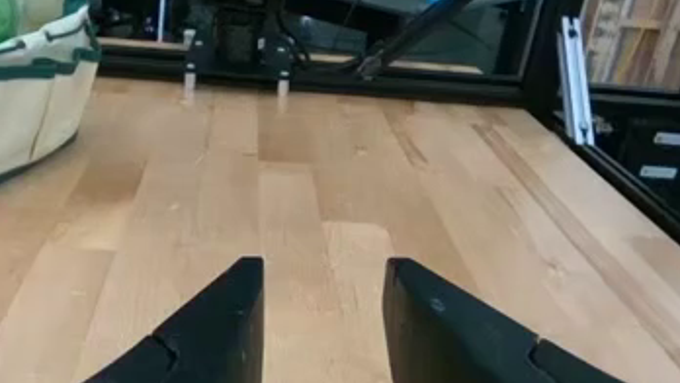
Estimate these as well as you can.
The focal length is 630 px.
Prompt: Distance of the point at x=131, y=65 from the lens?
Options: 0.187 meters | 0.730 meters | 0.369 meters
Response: 0.730 meters

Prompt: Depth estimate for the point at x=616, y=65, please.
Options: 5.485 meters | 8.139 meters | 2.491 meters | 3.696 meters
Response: 3.696 meters

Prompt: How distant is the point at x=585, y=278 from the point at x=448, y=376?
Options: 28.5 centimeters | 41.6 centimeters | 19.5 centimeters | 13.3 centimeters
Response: 41.6 centimeters

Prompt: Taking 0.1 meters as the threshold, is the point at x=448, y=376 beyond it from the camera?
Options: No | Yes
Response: No

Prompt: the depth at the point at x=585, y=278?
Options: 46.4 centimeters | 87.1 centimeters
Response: 46.4 centimeters

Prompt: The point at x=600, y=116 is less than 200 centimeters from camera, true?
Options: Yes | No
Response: Yes

